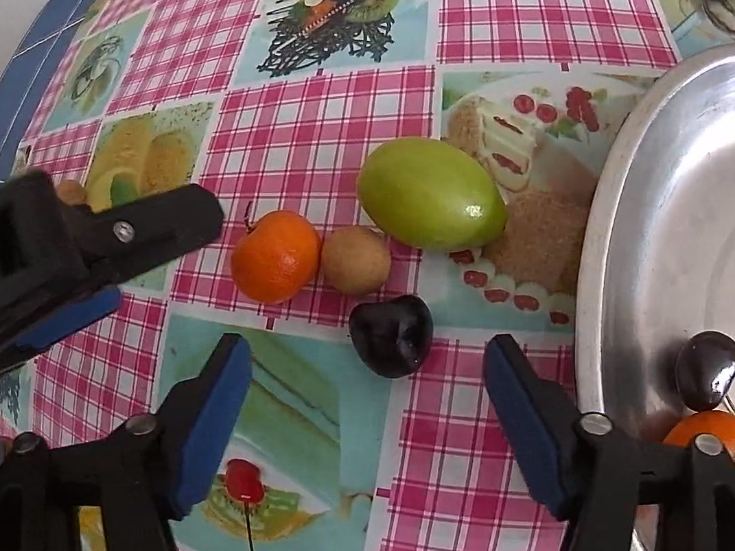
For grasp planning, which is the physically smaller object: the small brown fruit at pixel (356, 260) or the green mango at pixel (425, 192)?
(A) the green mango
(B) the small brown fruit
B
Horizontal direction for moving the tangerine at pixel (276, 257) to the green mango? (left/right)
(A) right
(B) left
A
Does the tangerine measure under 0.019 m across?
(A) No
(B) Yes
A
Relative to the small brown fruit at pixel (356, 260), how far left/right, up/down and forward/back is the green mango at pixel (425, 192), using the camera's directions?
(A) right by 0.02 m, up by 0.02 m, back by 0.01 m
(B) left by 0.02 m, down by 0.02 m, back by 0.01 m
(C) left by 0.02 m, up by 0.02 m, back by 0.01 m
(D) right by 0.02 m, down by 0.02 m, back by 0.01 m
A
